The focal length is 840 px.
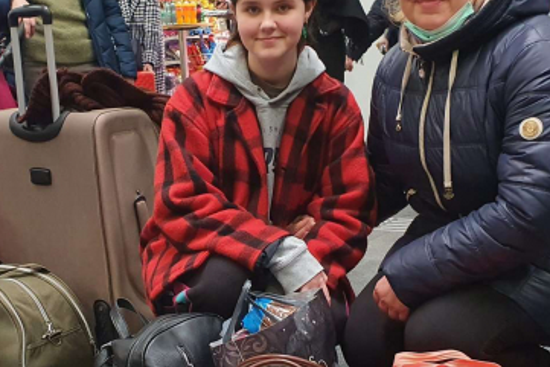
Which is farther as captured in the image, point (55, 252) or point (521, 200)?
point (55, 252)

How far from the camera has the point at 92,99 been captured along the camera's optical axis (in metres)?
2.74

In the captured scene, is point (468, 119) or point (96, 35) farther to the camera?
point (96, 35)

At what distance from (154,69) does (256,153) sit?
15.3 ft

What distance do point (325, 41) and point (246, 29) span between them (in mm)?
1967

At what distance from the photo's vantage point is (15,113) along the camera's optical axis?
2806mm

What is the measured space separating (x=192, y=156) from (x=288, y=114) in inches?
10.9

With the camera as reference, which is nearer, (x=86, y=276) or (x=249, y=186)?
(x=249, y=186)

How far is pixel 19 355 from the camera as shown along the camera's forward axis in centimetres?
233

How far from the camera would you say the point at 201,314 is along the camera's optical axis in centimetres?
193

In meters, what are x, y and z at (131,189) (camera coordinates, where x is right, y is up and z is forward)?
(-0.45, -0.02, 2.61)

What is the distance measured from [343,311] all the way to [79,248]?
3.02ft

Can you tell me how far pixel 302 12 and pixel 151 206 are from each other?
2.79ft

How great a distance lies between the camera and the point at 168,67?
333 inches

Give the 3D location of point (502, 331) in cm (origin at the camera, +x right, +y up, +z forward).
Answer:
(49, -32, 183)

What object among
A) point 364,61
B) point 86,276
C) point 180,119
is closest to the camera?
point 180,119

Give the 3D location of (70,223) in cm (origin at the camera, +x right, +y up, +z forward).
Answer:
(-65, -13, 264)

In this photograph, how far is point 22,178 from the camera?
2757 millimetres

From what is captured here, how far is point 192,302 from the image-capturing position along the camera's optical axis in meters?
2.04

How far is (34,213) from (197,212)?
2.95ft

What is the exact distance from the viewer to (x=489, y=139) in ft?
6.05

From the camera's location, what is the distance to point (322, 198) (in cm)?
221

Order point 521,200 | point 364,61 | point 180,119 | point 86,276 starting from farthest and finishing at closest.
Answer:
point 364,61 → point 86,276 → point 180,119 → point 521,200
